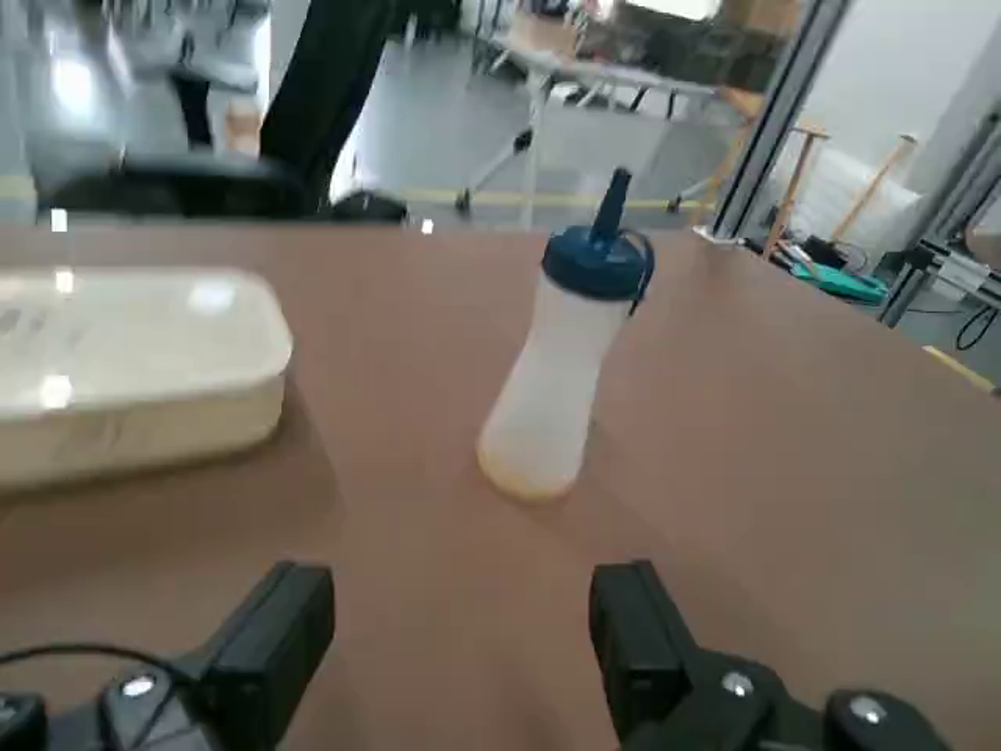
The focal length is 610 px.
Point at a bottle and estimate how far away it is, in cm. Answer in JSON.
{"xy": [596, 274], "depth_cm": 29.7}
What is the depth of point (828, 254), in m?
3.178
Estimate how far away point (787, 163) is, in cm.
335.1
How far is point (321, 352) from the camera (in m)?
0.454
